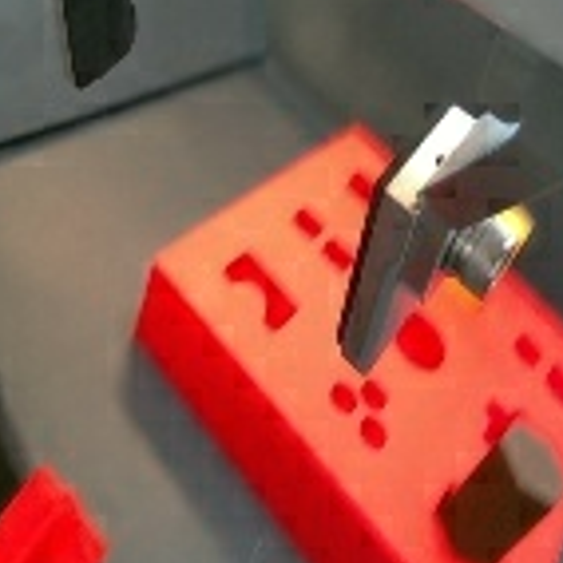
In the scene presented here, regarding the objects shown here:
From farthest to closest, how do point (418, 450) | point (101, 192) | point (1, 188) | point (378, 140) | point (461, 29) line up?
point (378, 140) > point (461, 29) > point (101, 192) > point (1, 188) > point (418, 450)

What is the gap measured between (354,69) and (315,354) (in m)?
0.294

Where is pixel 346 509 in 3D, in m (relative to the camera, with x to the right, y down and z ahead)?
(0.031, 0.083, 0.306)

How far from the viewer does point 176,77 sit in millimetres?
524

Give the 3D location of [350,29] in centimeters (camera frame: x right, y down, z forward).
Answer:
(6.0, -17.0, 57.3)

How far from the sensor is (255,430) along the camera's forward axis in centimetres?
32.8

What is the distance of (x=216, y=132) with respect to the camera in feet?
1.690

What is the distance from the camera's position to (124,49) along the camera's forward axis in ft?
0.535

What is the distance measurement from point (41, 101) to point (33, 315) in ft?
0.458

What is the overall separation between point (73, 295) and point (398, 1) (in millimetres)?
345

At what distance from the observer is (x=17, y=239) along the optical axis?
368 mm

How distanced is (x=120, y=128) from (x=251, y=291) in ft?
0.603

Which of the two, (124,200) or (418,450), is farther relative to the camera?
(124,200)

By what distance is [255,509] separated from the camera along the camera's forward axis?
13.23 inches

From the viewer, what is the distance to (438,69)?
0.541 meters

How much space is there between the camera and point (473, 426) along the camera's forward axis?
0.367 meters

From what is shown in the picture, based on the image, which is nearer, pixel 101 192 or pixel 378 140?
pixel 101 192

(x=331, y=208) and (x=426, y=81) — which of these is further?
(x=426, y=81)

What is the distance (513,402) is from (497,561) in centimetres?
10.6

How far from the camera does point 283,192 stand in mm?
417

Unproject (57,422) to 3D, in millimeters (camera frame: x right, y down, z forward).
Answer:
(-118, 56, 313)

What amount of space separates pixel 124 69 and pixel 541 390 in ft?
1.124

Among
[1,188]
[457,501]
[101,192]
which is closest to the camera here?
[457,501]
